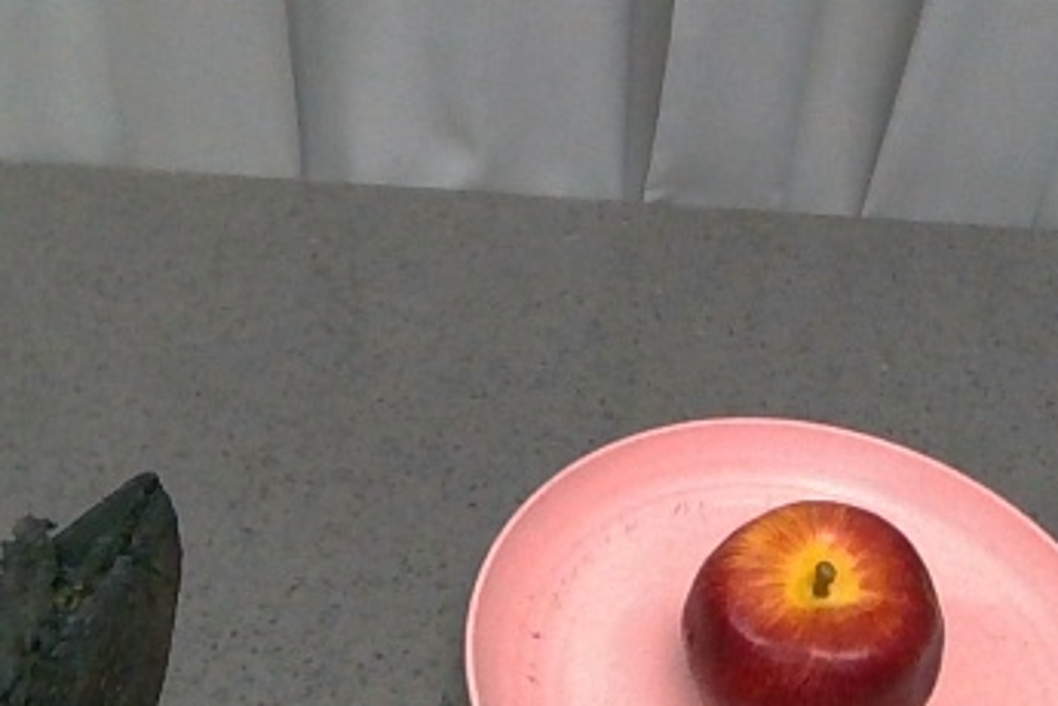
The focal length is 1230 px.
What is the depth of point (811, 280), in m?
0.656
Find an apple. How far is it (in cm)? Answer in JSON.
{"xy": [814, 627], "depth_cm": 36.2}
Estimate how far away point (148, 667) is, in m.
0.092
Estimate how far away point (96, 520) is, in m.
0.090
